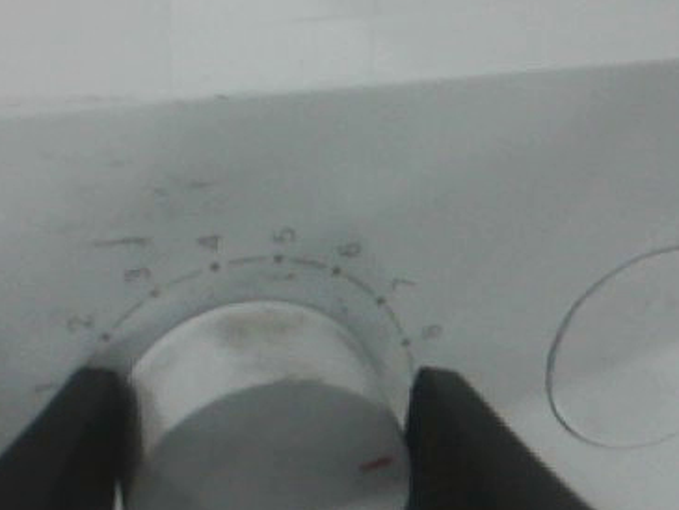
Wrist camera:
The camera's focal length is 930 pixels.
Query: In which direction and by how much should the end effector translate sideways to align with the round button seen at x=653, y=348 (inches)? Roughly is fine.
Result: 2 right
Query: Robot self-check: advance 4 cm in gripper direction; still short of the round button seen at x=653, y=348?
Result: No
